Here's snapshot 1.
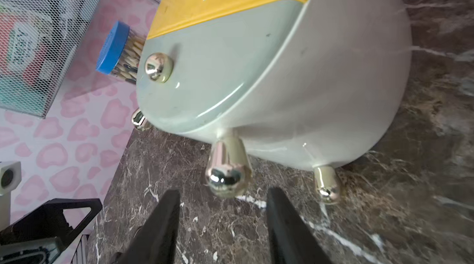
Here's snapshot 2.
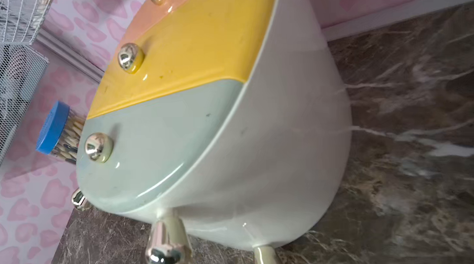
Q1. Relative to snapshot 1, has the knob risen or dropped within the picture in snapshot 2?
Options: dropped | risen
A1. dropped

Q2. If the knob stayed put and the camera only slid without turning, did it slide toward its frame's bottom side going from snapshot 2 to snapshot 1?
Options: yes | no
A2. yes

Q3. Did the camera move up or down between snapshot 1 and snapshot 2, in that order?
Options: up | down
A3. up

